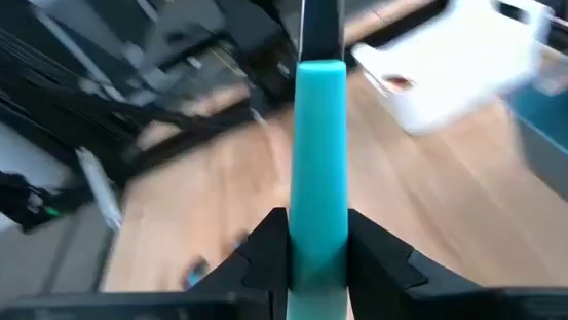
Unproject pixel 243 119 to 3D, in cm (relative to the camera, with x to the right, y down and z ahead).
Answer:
(-7.5, -7.5, 63.0)

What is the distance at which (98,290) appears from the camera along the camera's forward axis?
510mm

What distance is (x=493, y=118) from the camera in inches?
15.74

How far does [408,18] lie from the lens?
605 millimetres

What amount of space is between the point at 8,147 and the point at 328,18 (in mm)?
3209

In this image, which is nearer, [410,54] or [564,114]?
[564,114]

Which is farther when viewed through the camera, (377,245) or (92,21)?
(92,21)

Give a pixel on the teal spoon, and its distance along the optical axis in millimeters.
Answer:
(320, 154), 78 millimeters

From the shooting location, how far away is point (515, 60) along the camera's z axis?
0.392 meters

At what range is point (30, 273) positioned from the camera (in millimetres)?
2197

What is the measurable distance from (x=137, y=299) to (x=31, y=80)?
63.8 centimetres

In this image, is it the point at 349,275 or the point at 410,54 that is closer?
the point at 349,275

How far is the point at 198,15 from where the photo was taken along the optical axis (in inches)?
40.10

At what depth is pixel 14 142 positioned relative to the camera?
8.383ft

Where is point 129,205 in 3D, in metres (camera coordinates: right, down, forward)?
(-0.292, 0.086, 0.632)

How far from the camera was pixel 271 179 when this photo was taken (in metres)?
0.505

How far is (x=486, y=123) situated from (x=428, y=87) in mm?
88

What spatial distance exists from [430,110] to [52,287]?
7.773 ft
